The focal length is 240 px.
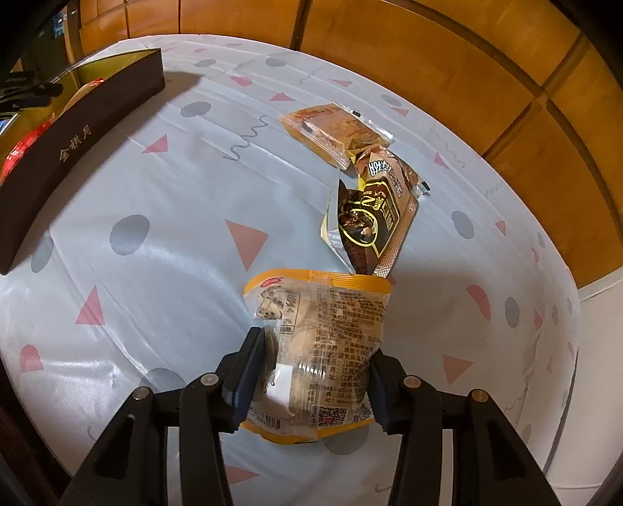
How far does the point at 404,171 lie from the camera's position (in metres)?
0.155

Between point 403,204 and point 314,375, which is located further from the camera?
point 403,204

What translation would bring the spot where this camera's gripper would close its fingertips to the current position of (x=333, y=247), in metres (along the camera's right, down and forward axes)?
(0.012, -0.050, 0.002)

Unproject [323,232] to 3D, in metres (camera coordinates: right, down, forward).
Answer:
(0.008, -0.022, 0.136)

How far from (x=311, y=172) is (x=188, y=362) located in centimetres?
15.1

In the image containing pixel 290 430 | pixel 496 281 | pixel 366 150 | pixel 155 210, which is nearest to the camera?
pixel 290 430

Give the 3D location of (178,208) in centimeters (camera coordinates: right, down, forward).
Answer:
(-8.5, -4.1, 13.5)

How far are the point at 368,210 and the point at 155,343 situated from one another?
0.141m

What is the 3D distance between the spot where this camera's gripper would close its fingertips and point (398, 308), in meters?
0.059

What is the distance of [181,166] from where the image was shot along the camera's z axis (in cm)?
14.8

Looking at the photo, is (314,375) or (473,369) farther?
(473,369)

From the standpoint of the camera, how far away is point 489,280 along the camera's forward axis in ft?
0.574

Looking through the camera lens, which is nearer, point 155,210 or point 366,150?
point 155,210

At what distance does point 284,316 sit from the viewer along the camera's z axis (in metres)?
0.098

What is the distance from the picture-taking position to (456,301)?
0.158 metres

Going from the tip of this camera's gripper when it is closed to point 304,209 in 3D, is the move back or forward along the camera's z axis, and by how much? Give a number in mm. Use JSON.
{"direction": "forward", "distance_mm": 26}

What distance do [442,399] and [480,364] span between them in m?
0.118

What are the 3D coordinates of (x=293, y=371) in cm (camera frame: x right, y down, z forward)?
(-0.6, 3.7, 8.4)

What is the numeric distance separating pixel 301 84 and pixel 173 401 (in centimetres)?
31.2

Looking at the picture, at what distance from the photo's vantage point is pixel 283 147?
17.3cm

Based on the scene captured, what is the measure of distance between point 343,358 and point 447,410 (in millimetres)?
46

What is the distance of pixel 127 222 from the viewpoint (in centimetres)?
12.3

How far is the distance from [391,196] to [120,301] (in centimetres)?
17.7

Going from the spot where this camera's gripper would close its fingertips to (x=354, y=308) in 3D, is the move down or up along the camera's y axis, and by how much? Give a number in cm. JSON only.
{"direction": "up", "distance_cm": 2.0}

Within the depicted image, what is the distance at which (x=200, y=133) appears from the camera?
0.163m

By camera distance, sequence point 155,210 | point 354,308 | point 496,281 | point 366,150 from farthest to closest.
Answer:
point 496,281 > point 366,150 > point 155,210 > point 354,308

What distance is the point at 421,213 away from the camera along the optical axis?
180mm
